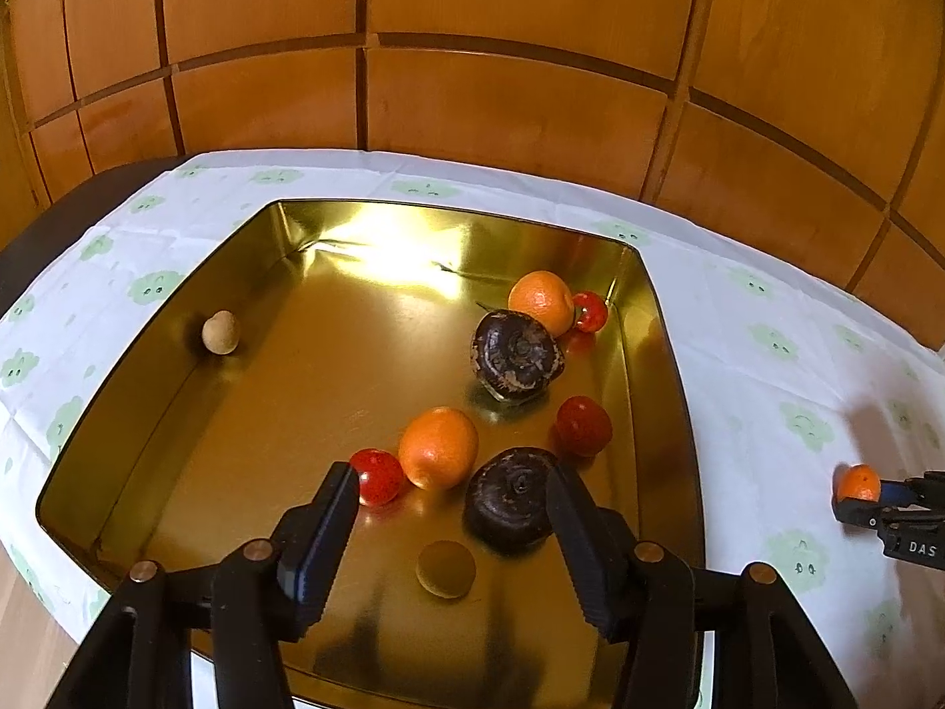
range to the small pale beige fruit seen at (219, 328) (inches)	8.8
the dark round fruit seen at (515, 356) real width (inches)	1.9
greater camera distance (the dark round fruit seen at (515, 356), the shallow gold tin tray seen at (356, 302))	shallow gold tin tray
